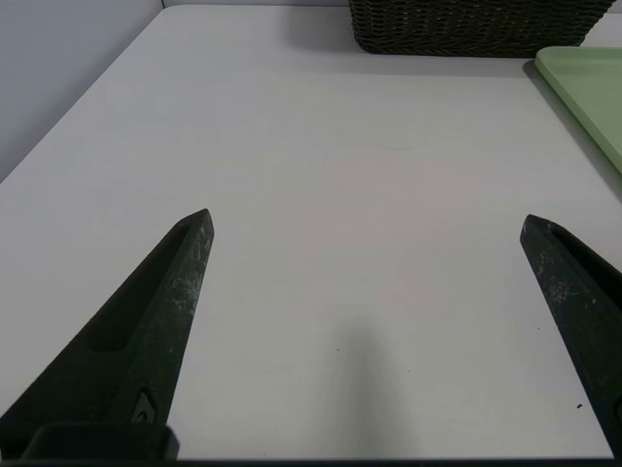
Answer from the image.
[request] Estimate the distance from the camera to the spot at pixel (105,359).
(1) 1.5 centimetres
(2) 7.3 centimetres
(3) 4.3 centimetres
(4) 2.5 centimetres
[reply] (2) 7.3 centimetres
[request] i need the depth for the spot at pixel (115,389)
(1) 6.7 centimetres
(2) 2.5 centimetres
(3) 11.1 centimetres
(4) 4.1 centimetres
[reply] (1) 6.7 centimetres
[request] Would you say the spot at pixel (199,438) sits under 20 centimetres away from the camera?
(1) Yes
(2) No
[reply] (1) Yes
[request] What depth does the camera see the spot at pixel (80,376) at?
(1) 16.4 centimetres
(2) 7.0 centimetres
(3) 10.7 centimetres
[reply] (2) 7.0 centimetres
